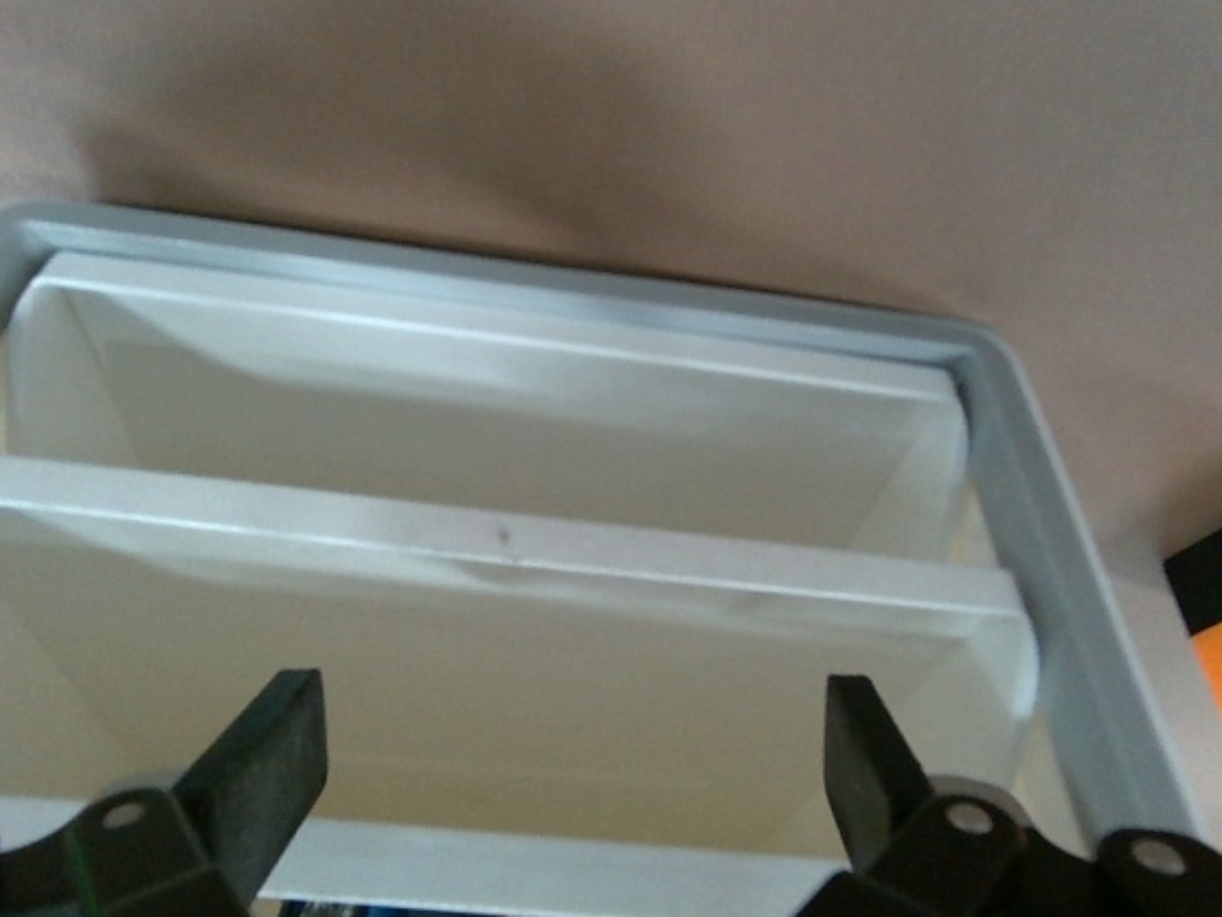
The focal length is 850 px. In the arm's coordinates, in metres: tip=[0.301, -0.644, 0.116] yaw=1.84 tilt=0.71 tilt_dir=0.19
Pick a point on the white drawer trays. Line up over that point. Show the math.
White drawer trays: at (488, 547)
Going straight down, the gripper lands at: (589, 582)
Gap right in the picture ≈ -0.021 m
Gap up in the picture ≈ 0.009 m
Picture right, in the arm's axes = (cos(yaw), sin(yaw)) = (cos(1.84), sin(1.84)) = (-0.266, 0.964)
Picture up, in the arm's axes = (-sin(yaw), cos(yaw)) = (-0.964, -0.266)
Move = gap right × picture right + gap up × picture up = -0.021 × (-0.266, 0.964) + 0.009 × (-0.964, -0.266) = (-0.003, -0.023) m
Goal = tip + move = (0.301, -0.644) + (-0.003, -0.023) = (0.298, -0.667) m
Length of the move = √((-0.003)² + (-0.023)²) = 0.023 m
Lined up before the move (within 0.02 m)? 0.023 ≥ 0.02, so no
